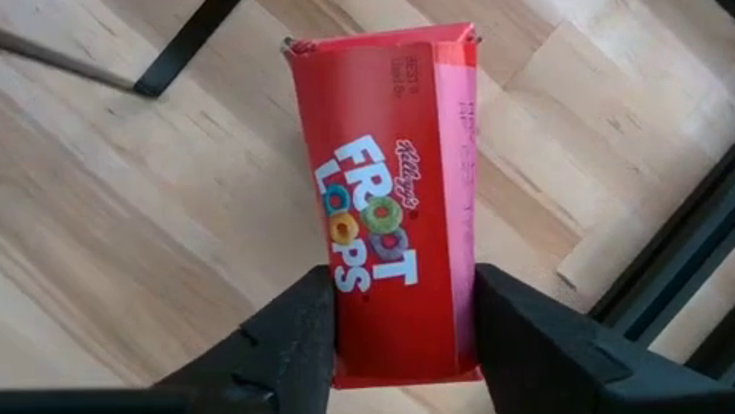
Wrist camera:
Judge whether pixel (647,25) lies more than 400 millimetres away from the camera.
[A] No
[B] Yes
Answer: A
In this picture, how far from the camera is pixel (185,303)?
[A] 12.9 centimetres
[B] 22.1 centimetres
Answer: B
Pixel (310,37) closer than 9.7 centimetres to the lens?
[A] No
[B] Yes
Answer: A
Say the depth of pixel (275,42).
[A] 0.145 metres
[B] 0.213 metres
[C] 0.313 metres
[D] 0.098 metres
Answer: B
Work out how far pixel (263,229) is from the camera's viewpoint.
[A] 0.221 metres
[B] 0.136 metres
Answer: A
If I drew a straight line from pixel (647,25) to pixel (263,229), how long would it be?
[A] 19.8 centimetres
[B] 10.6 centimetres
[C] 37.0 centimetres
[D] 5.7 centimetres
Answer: A
